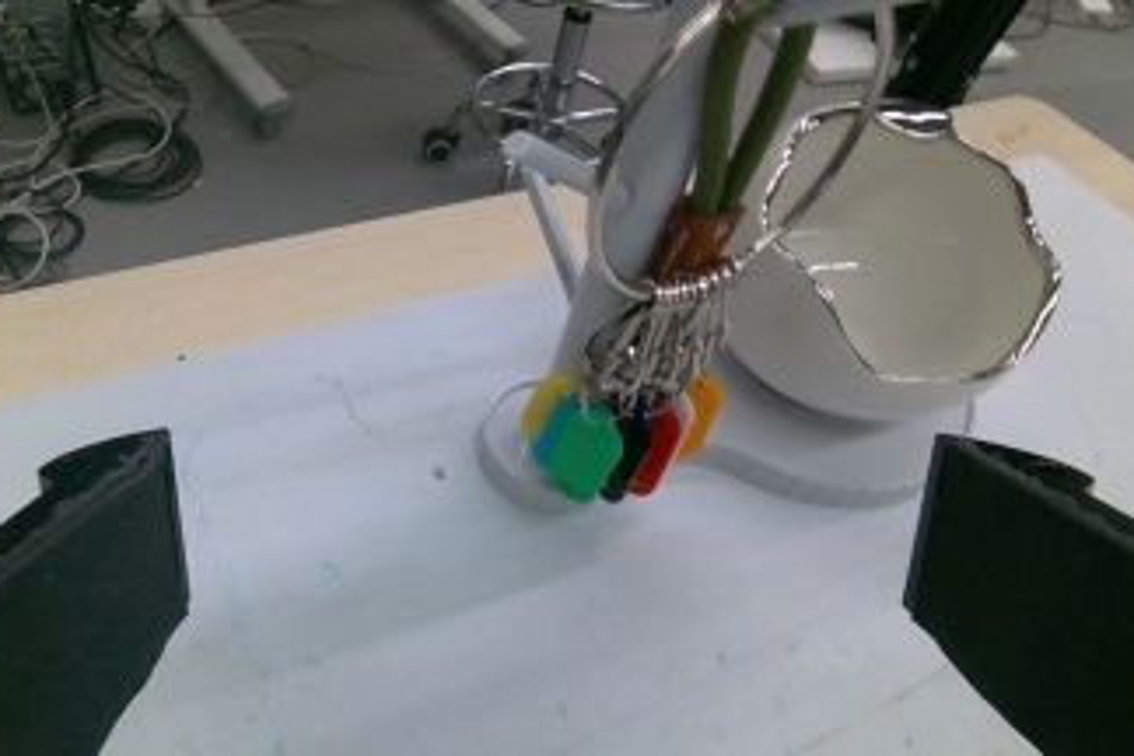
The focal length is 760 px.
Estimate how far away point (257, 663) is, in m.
0.257
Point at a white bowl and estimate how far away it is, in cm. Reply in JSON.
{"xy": [894, 306], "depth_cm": 35.3}
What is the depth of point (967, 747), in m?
0.273
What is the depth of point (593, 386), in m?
0.247
